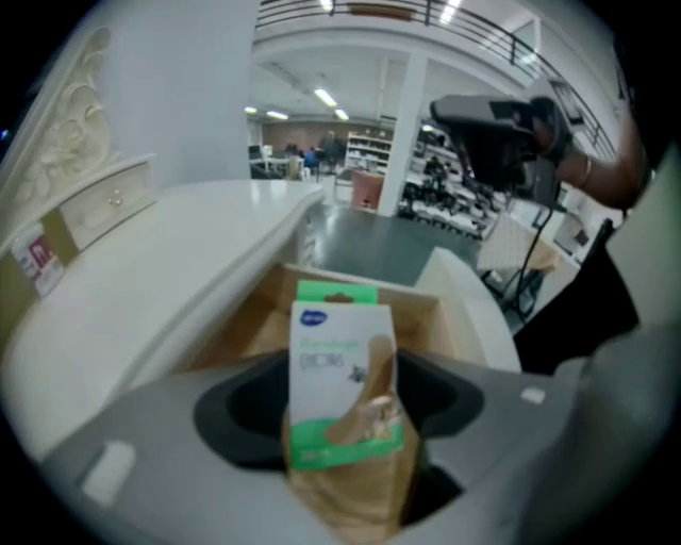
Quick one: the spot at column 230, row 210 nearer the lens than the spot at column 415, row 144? yes
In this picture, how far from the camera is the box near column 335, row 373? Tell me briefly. Close to 3.2 in.
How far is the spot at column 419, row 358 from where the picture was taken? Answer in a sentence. It's roughly 2.8 in from the lens.
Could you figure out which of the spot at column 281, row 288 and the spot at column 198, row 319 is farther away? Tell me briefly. The spot at column 281, row 288, by depth.
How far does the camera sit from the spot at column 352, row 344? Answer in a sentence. I'd estimate 3.4 in.
